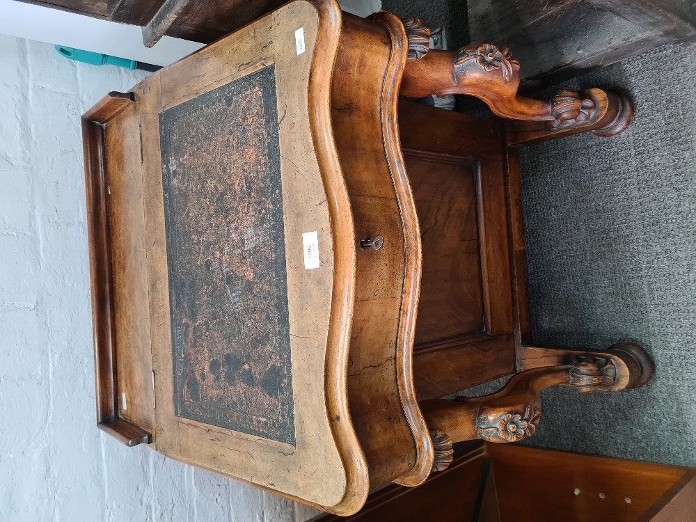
Question: In the real world, how wide is the turned bun foot seen at (x=619, y=117)?
Answer: 6.9 centimeters

Question: Which one is less deep in the scene, the turned bun foot seen at (x=619, y=117) or the wooden moulded edge seen at (x=410, y=252)?
Answer: the wooden moulded edge

Question: Along its longest axis, how long is the worn leather writing surface seen at (x=230, y=260)?
Answer: 39.7 centimeters

Question: Next: overall length of the wooden moulded edge seen at (x=410, y=252).
Answer: 51.1 centimeters

Question: From the camera, how far is the worn leather writing surface seen at (x=230, y=260)?
Answer: 103.6 centimeters

